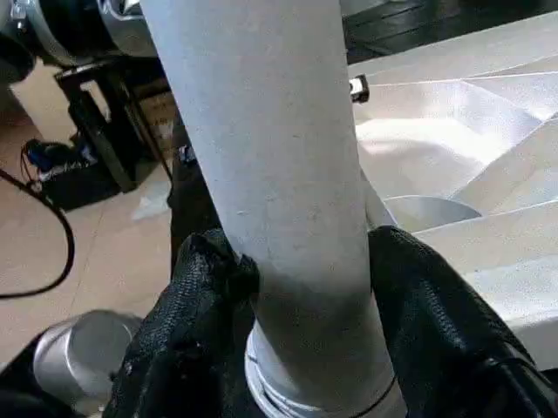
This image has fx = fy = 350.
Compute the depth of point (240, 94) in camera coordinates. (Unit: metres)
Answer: 0.055m
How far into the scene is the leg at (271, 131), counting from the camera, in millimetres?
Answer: 57mm
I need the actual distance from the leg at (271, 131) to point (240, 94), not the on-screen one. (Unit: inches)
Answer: 0.3in
